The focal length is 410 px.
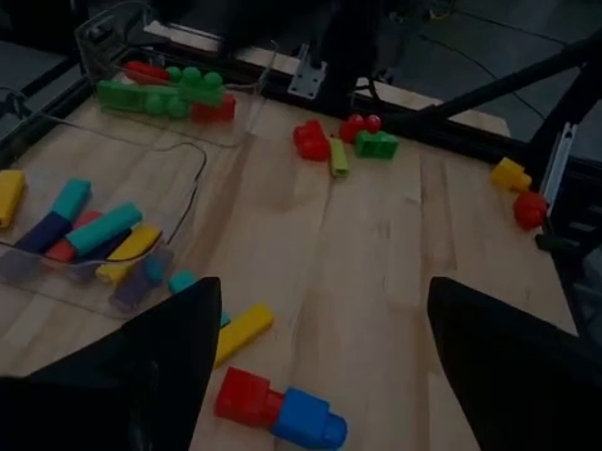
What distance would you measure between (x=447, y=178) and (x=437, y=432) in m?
0.407

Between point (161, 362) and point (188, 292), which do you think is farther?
point (188, 292)

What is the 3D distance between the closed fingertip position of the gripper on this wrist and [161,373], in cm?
5.3

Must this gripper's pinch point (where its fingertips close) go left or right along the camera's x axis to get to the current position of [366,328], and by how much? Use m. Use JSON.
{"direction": "right", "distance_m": 0.062}

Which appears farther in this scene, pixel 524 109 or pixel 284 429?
pixel 524 109

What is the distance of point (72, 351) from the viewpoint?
352 mm

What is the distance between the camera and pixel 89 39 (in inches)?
21.91

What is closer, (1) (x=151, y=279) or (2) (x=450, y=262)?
(1) (x=151, y=279)

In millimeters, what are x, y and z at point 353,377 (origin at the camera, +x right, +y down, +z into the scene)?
(50, 148, 393)

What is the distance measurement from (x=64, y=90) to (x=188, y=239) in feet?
1.021

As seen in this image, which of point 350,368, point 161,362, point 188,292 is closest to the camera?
point 161,362

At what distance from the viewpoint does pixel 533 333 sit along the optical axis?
7.4cm

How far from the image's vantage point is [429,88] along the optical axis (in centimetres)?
288.4

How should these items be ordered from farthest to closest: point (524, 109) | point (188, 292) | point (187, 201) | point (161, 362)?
point (524, 109) > point (187, 201) > point (188, 292) > point (161, 362)

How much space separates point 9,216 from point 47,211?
36 millimetres

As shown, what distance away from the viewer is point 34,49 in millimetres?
2219

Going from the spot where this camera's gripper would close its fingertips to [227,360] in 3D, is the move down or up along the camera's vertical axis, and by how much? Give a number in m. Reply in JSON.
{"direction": "down", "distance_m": 0.106}

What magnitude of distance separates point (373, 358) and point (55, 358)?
0.294 m

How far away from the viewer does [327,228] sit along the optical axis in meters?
0.525

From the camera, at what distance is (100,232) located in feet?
1.329

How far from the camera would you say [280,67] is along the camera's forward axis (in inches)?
30.89

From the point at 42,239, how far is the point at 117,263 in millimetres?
76

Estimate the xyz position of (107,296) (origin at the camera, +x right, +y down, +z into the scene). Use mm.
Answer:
(-190, 70, 393)

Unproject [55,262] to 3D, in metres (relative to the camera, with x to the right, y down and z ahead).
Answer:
(-0.248, 0.037, 0.402)

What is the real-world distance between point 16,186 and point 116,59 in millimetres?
319

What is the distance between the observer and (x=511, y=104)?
278.3 cm

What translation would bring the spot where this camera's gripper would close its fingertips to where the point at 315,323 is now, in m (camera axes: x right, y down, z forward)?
(0.007, 0.083, 0.316)
